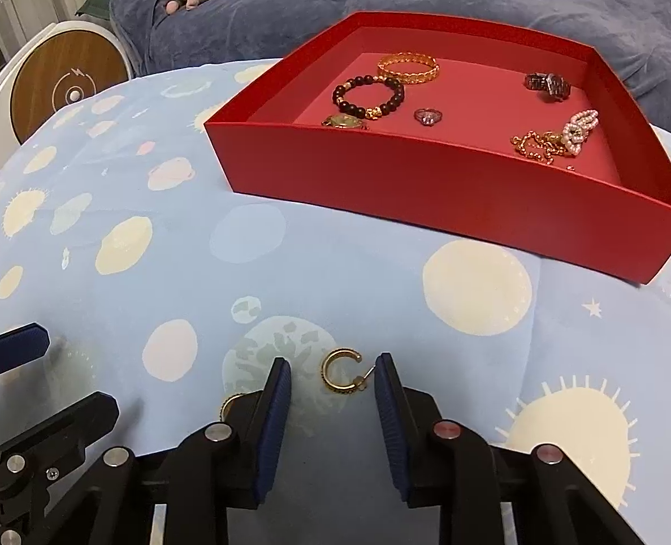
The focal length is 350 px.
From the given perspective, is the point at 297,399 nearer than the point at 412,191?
Yes

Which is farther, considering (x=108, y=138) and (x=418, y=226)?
(x=108, y=138)

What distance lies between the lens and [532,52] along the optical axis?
0.783 feet

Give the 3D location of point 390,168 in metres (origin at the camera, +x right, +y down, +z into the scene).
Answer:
(0.023, -0.044, 0.142)

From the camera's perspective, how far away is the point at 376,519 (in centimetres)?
9.4

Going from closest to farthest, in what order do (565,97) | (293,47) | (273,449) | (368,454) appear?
(273,449)
(368,454)
(565,97)
(293,47)

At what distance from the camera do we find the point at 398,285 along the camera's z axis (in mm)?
147

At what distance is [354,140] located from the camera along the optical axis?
0.451 feet

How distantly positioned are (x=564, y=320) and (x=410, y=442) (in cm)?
9.6

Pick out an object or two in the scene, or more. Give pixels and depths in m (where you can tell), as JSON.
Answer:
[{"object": "gold link bracelet", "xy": [407, 67]}, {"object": "small stone ring", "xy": [427, 116]}, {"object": "dark chunky ring", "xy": [548, 85]}, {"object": "red tray", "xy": [443, 186], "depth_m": 0.139}, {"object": "dark beaded bracelet", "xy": [368, 95]}]

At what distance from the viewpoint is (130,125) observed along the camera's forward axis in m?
0.30

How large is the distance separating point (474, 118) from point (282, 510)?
255 millimetres

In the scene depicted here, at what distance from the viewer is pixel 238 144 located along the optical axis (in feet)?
0.54

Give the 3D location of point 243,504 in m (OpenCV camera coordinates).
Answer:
(-0.021, 0.052, 0.064)

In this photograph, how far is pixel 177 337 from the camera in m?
0.14

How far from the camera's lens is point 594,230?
118 mm

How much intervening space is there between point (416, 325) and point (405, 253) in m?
0.04

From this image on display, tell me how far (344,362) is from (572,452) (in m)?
0.10
